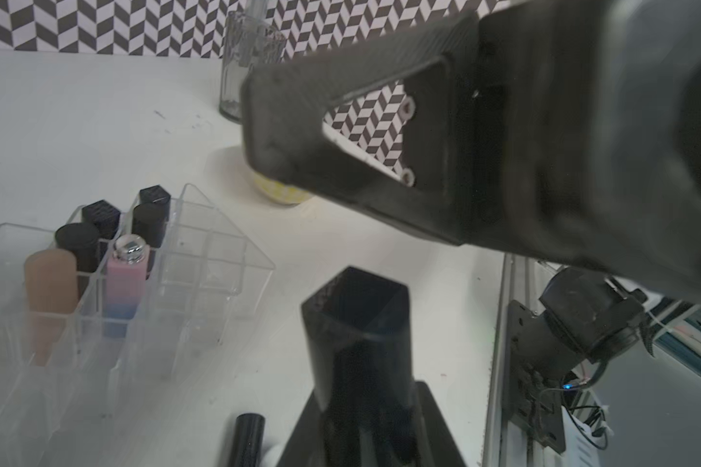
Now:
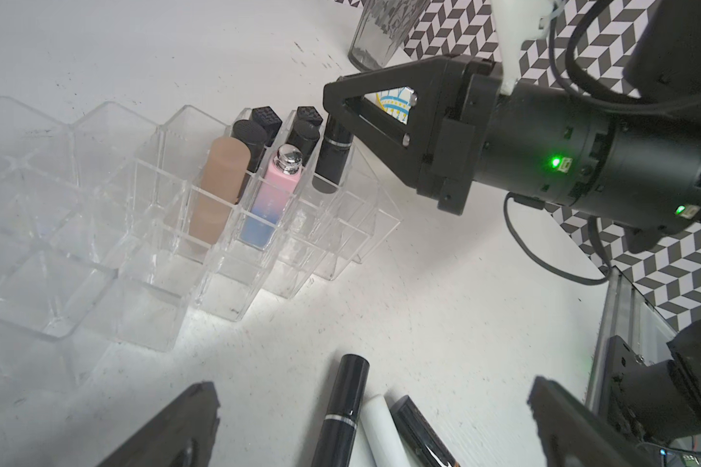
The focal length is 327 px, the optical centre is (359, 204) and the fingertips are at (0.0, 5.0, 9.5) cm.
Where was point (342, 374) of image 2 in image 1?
[236, 439]
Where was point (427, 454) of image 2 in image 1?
out of view
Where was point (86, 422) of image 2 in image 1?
out of view
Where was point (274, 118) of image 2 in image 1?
[110, 211]
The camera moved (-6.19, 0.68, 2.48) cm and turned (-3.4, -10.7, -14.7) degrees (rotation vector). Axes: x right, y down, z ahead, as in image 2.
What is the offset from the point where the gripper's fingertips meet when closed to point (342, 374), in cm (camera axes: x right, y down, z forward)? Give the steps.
In image 1: (236, 439)
Lens distortion: small
With the camera's turn undone = (236, 439) rotated by (3.4, 10.7, 14.7) degrees = (257, 370)
Parallax in x = 257 − 342 = -85 px
Pixels from centre = 257 − 359 = -102 px
Depth = (focal length × move right − pixels from centre × move ahead) ÷ parallax = (327 × (-6.19) − (-102) × 2.48) ÷ (-85) = (-2024.13 − (-252.96)) ÷ (-85) = -1771.17 ÷ (-85) = 20.8 cm
Right of the camera ≈ -1.1 cm
Down from the camera ≈ 10.1 cm
From the fingertips = (right, down, depth) − fingertips = (-1.1, 10.1, 20.8) − (0.0, 5.0, 9.5) = (-1.1, 5.1, 11.3) cm
Between the fingers? no
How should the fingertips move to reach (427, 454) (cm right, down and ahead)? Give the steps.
In image 1: out of view, so can't triangulate
Estimated depth ≈ 20.9 cm
Right of the camera ≈ 4.2 cm
Down from the camera ≈ 14.9 cm
From the fingertips = (right, down, depth) − fingertips = (4.2, 14.9, 20.9) − (0.0, 5.0, 9.5) = (4.2, 9.9, 11.4) cm
Between the fingers? no
